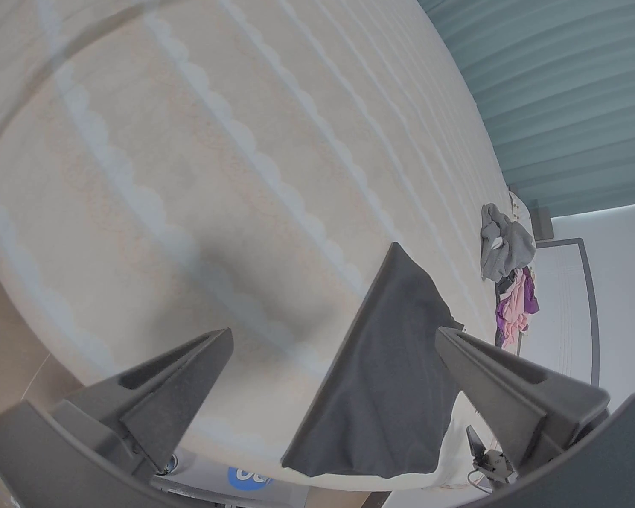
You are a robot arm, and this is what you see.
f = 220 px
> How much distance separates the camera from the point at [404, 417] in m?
0.198 m
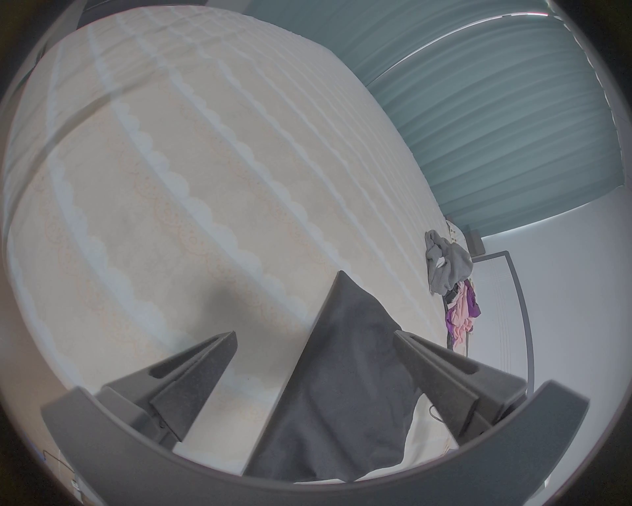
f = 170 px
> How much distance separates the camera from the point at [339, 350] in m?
0.147 m
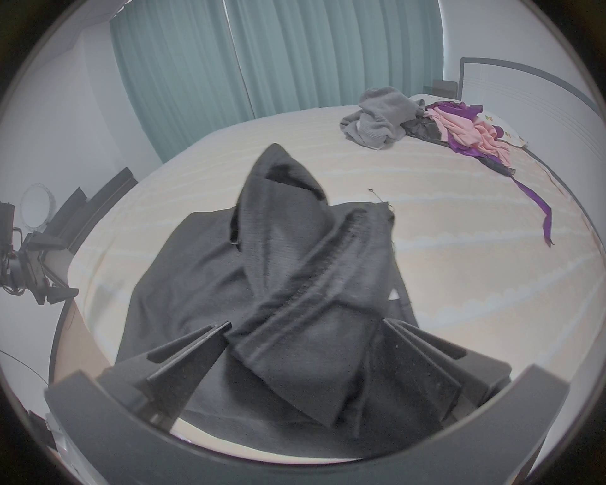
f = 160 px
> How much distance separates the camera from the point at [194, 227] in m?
0.190 m
